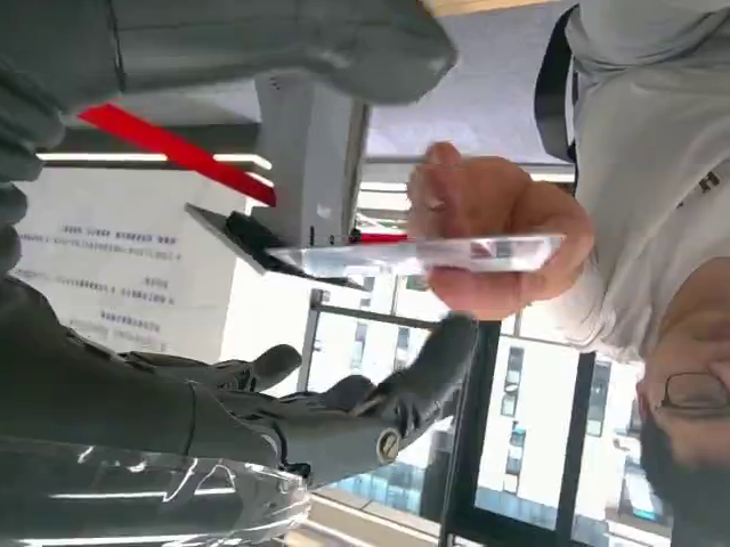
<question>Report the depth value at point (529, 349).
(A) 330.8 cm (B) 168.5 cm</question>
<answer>A</answer>
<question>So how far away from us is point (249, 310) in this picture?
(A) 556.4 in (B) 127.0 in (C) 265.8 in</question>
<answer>B</answer>
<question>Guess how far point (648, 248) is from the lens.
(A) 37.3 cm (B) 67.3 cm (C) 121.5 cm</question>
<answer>B</answer>
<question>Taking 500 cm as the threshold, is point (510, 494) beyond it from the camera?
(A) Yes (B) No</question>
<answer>B</answer>
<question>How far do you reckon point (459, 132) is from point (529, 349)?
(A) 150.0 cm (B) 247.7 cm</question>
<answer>A</answer>
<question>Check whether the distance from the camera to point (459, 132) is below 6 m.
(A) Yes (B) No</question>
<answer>A</answer>
